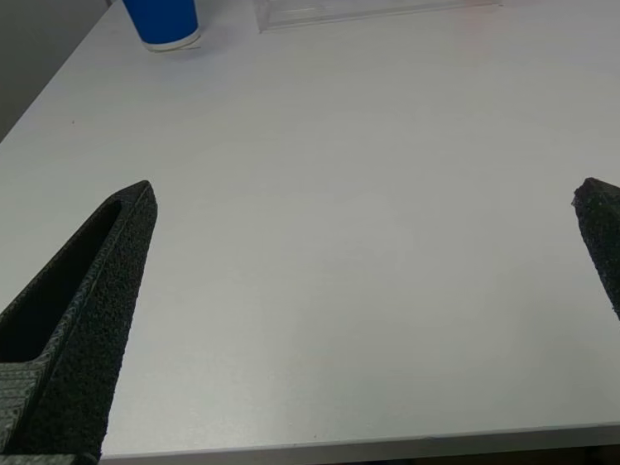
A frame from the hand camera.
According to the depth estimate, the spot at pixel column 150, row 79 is 19.2 in from the camera.
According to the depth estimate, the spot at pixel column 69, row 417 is 3.2 in from the camera.
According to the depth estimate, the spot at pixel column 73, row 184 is 15.0 in from the camera.
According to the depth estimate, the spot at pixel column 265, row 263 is 11.7 in from the camera.
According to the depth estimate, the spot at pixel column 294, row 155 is 14.4 in from the camera.
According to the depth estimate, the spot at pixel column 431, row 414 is 8.7 in from the camera.
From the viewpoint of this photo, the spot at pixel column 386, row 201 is 12.6 in away.
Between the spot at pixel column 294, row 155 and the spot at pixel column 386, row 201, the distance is 3.2 in.
